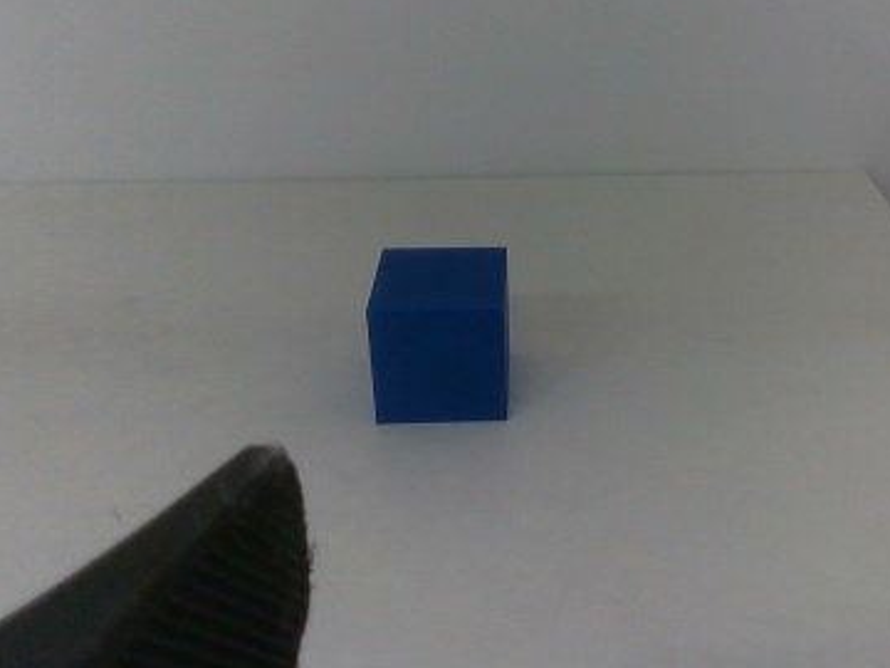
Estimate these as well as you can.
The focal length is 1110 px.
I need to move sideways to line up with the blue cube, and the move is 6.2 centimeters to the left.
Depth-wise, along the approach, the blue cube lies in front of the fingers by 27.4 centimeters.
